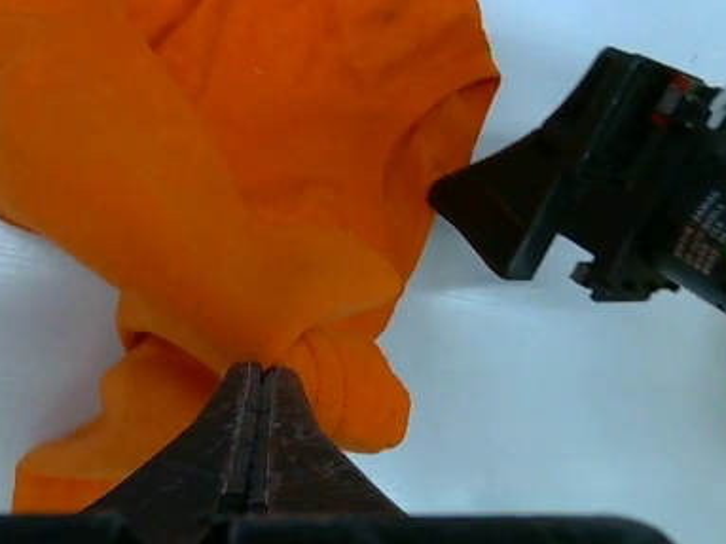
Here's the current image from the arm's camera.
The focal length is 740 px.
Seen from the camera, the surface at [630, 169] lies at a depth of 30.5cm.
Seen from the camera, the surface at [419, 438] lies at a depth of 43.0cm.
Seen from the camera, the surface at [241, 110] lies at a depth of 38.0cm.
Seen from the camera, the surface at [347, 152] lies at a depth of 40.1cm.
